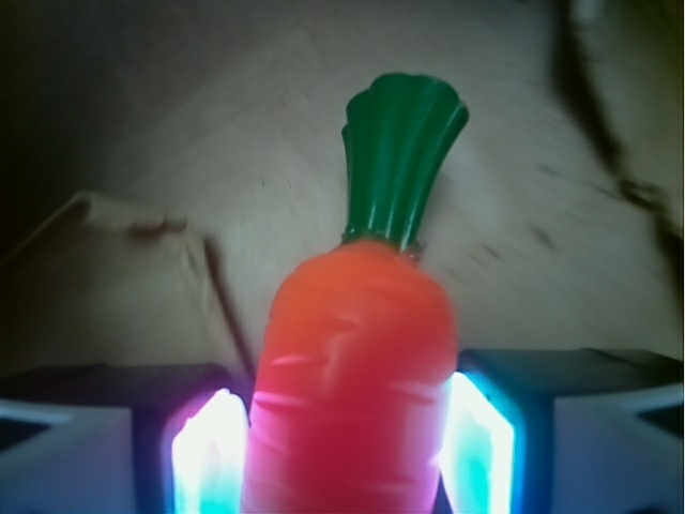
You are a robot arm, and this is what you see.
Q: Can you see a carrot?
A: yep
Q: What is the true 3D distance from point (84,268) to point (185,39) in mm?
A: 58 millimetres
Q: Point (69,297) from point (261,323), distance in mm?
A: 46 millimetres
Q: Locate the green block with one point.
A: no green block in view
